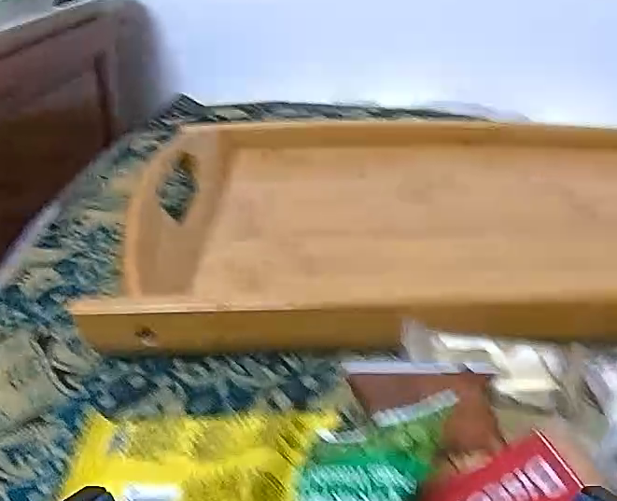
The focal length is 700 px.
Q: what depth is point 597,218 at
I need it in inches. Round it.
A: Approximately 15 in.
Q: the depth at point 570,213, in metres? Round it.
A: Approximately 0.38 m.
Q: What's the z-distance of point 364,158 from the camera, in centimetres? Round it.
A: Approximately 47 cm.
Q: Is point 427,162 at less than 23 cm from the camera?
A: No.
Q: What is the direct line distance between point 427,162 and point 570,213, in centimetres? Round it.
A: Approximately 11 cm.
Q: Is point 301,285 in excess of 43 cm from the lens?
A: No.
